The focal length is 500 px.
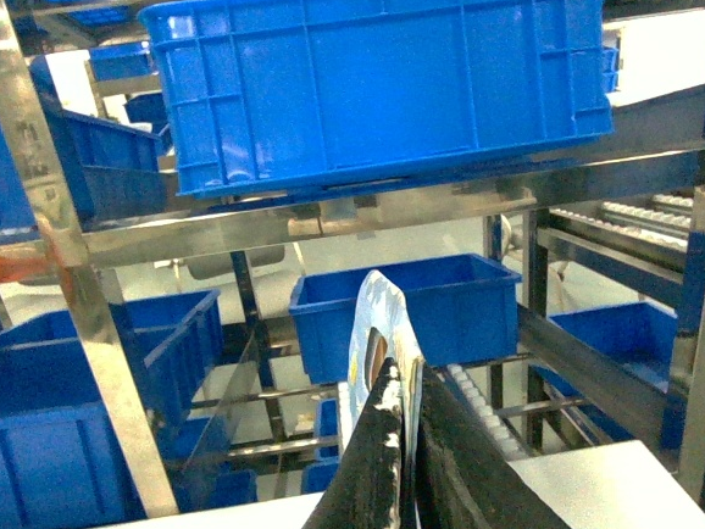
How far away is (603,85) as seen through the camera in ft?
1.45

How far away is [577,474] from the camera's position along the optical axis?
55.3cm

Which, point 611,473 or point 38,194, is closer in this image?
point 38,194

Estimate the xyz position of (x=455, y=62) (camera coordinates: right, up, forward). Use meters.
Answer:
(0.090, 0.176, 0.426)

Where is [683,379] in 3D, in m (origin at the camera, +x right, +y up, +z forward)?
(0.395, -0.138, 0.577)

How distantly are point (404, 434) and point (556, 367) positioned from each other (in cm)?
93.8

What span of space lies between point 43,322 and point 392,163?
3.726ft

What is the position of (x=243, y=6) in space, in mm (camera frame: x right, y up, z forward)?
(-92, 219, 415)

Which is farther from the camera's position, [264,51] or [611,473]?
[611,473]

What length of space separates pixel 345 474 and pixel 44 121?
467mm

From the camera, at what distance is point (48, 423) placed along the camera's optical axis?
1.971ft

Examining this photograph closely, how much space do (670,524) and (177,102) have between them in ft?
2.03

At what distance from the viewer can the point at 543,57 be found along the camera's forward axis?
429 millimetres

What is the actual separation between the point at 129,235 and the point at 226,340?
873 millimetres

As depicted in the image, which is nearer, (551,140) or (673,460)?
(551,140)

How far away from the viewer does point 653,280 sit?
2.507ft

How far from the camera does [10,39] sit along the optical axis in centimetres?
39.6

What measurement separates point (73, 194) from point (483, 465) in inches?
18.76

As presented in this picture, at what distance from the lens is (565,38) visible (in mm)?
425

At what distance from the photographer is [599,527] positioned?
0.49 meters

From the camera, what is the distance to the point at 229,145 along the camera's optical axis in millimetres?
439
